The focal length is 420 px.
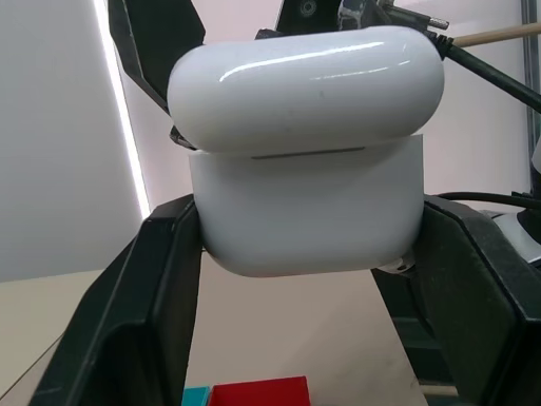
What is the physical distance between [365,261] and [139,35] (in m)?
0.08

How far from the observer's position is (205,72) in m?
0.07

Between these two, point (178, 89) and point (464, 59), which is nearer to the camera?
point (178, 89)

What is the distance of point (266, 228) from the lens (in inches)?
3.40

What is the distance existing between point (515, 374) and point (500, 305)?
0.037ft

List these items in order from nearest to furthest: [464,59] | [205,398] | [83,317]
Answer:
1. [83,317]
2. [464,59]
3. [205,398]

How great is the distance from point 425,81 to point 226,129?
0.116 feet

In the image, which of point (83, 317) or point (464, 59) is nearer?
point (83, 317)

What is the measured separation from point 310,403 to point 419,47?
1.019 ft

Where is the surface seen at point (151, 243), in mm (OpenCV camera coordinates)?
(-21, 7, 74)

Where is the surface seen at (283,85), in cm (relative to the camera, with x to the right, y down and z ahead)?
(0.2, -2.0, 7.0)

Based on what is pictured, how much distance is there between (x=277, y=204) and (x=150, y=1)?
0.07 meters

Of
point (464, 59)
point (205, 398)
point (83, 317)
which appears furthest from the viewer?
point (205, 398)

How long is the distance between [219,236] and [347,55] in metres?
0.04

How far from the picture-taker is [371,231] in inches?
3.42

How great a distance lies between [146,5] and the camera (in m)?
0.11

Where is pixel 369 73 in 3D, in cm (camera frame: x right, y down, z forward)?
(1.7, -2.2, 6.9)

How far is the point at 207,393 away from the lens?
0.31 m

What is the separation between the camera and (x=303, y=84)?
7.0 centimetres

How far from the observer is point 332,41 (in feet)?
0.23

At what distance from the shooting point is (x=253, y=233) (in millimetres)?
87

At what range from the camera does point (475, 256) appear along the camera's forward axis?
6.9 centimetres

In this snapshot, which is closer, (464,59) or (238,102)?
(238,102)
